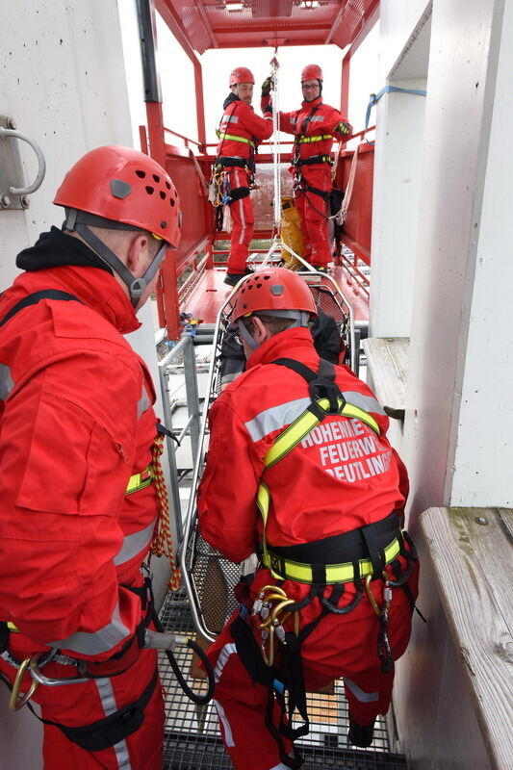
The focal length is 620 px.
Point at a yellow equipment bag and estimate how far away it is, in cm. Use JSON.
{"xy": [291, 234], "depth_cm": 487.4}
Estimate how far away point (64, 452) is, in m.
1.357
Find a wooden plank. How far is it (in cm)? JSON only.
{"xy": [389, 372], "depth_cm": 276.1}
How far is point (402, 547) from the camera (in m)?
1.887
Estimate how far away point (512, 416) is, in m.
1.595
